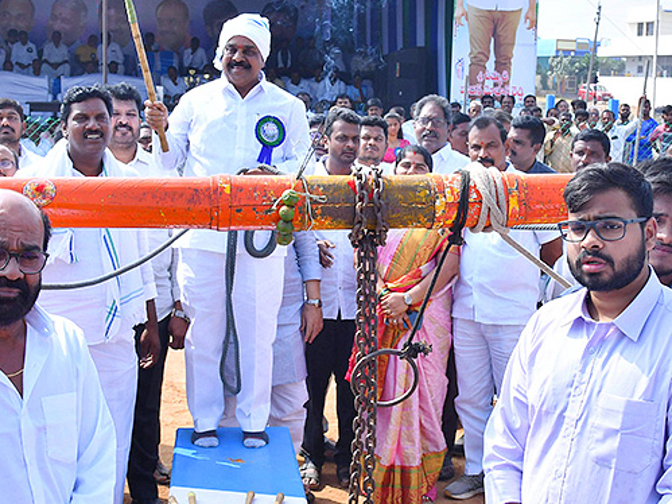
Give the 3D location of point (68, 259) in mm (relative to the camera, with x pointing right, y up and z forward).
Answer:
(-1312, -36, 4965)

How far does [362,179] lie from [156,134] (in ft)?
9.75

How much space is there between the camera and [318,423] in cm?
647

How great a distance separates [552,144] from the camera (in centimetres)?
1296

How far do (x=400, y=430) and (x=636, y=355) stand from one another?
326 cm

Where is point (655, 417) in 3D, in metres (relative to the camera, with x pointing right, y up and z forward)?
(0.80, -0.42, 2.59)

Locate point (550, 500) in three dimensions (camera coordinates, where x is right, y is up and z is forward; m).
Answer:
(0.56, -0.65, 2.68)

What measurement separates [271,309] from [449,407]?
1.87 m

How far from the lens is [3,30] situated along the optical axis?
2378 centimetres

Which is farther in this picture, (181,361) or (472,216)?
(181,361)

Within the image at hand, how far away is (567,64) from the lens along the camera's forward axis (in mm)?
56395

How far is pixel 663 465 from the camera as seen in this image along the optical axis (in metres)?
2.61

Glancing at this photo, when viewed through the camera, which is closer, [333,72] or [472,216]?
[472,216]

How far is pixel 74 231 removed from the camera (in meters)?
5.06

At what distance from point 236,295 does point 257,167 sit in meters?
0.83

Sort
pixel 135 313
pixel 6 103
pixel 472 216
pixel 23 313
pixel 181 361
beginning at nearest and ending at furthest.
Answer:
pixel 23 313 → pixel 472 216 → pixel 135 313 → pixel 6 103 → pixel 181 361

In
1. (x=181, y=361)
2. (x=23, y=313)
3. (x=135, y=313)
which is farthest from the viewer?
(x=181, y=361)

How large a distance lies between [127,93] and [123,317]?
1.97 meters

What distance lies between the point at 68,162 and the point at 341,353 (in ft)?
7.56

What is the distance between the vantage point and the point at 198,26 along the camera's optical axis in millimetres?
24194

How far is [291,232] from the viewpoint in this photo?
3031 mm

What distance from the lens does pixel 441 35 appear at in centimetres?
2137

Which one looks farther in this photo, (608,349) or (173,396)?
(173,396)
